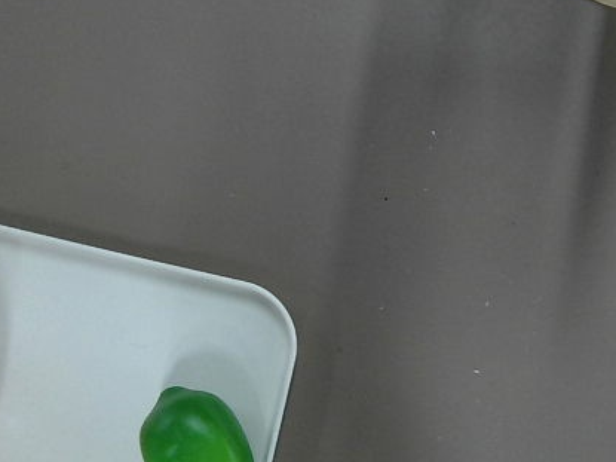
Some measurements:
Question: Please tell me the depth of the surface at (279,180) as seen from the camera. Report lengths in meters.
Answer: 0.385 meters

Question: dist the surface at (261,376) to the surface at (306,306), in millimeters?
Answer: 45 millimeters

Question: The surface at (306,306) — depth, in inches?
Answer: 14.9 inches

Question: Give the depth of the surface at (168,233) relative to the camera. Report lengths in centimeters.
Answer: 39.4 centimeters

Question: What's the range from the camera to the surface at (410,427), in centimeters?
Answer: 36.4 centimeters

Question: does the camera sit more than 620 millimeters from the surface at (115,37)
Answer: no

